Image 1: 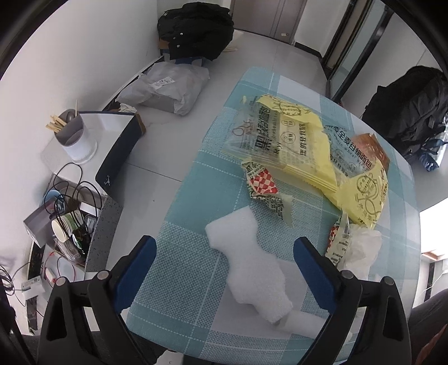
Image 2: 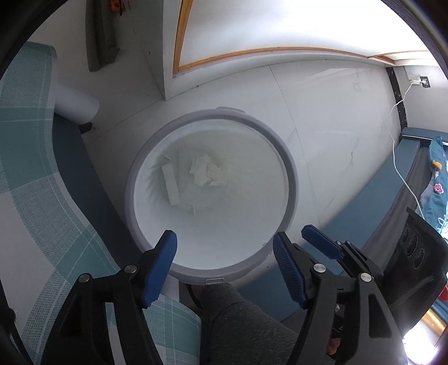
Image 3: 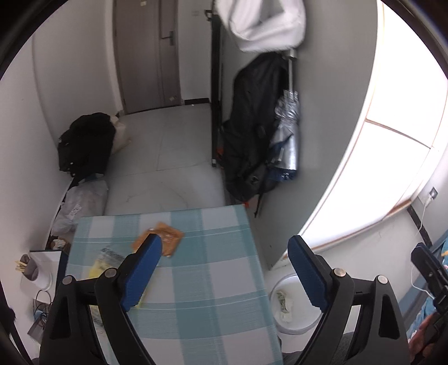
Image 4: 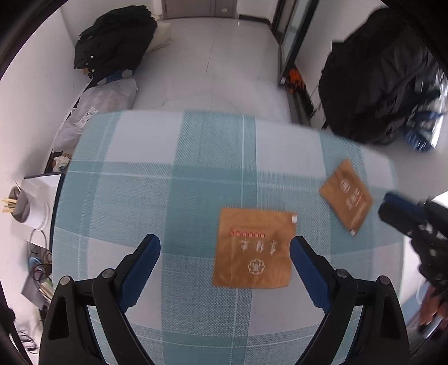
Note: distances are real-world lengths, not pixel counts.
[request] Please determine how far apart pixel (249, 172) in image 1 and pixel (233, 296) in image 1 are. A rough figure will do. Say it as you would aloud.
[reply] ten centimetres
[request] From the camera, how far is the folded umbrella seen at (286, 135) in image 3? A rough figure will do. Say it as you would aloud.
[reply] thirty-six centimetres
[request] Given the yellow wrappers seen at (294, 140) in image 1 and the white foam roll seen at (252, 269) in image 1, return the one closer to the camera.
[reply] the white foam roll
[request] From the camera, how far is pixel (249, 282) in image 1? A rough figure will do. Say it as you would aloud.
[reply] eleven centimetres
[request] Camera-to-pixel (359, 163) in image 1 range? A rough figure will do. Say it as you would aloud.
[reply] fifteen centimetres
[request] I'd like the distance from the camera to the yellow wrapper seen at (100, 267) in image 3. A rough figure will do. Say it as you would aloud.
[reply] twenty-six centimetres
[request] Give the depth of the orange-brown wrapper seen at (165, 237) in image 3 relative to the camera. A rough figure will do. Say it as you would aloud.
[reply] thirty-four centimetres
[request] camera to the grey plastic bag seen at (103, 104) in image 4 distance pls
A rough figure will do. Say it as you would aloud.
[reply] fifty-three centimetres
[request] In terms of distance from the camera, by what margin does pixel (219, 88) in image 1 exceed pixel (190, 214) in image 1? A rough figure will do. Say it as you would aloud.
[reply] seventy centimetres
